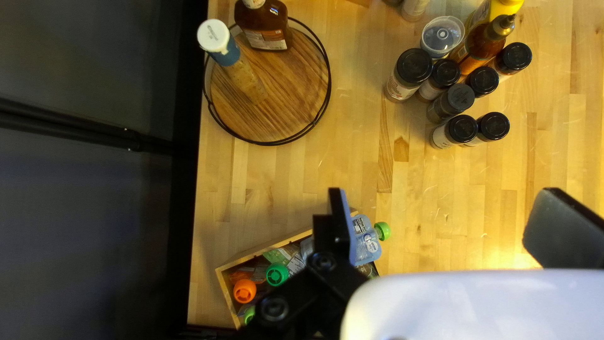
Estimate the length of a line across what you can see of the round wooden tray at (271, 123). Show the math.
True size ~ 17.9 cm
Edge pixels: (265, 51), (274, 144)
Size in pixels = sqrt((274 - 265)**2 + (144 - 51)**2) = 93 px
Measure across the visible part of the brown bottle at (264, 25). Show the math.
True size ~ 8.0 cm
Edge pixels: (238, 25), (288, 25)
Size in pixels = 288 - 238 = 50 px
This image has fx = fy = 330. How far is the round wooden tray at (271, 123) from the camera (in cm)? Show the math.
Distance = focal length * true size / size in pixels = 330 * 17.9 / 93 = 63.5 cm
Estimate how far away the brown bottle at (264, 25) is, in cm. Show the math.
Distance = focal length * true size / size in pixels = 330 * 8.0 / 50 = 52.8 cm
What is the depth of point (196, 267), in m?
0.656
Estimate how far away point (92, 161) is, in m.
0.598
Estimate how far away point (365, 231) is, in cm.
53.2
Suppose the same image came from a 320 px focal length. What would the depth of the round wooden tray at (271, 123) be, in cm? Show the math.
Distance = focal length * true size / size in pixels = 320 * 17.9 / 93 = 61.6 cm
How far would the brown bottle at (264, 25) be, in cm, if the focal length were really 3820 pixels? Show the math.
Distance = focal length * true size / size in pixels = 3820 * 8.0 / 50 = 611.2 cm
